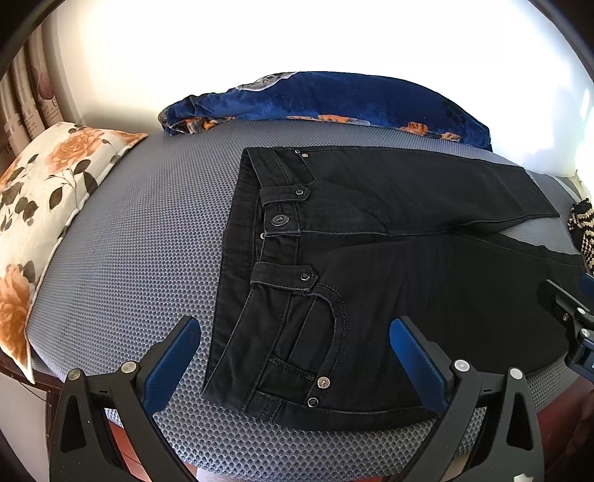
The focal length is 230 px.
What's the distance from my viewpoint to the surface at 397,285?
21 cm
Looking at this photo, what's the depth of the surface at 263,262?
22 cm
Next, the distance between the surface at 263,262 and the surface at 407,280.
14 cm
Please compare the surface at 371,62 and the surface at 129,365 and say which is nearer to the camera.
the surface at 129,365
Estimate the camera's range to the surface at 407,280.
21 cm
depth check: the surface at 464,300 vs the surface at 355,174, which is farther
the surface at 355,174
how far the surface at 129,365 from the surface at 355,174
33 cm
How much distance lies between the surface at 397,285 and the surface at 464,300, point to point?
8 cm
